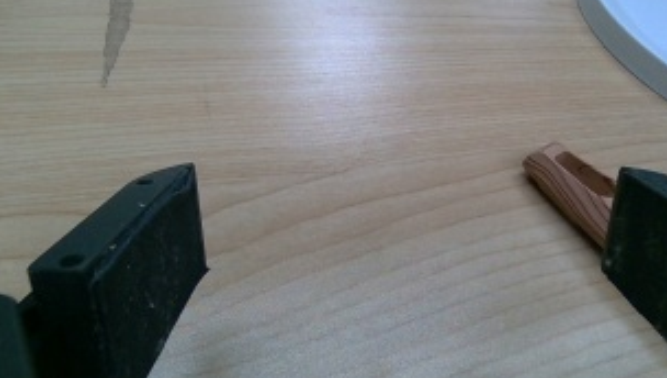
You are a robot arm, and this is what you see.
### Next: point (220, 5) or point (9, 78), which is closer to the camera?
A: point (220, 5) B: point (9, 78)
B: point (9, 78)

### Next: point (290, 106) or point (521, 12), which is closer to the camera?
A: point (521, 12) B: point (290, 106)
B: point (290, 106)

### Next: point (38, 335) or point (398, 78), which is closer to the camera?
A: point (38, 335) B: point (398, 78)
A: point (38, 335)

